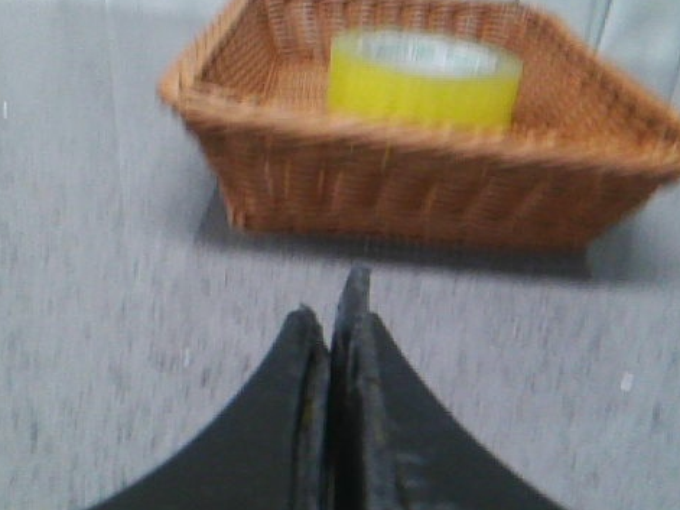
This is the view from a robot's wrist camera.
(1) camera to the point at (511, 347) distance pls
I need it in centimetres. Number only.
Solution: 27.4
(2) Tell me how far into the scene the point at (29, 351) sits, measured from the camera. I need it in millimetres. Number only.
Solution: 247
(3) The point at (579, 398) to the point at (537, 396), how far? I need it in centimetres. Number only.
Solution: 1.5
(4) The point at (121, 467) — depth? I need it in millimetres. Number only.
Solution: 207
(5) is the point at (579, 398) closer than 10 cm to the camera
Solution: no
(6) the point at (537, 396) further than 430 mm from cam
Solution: no
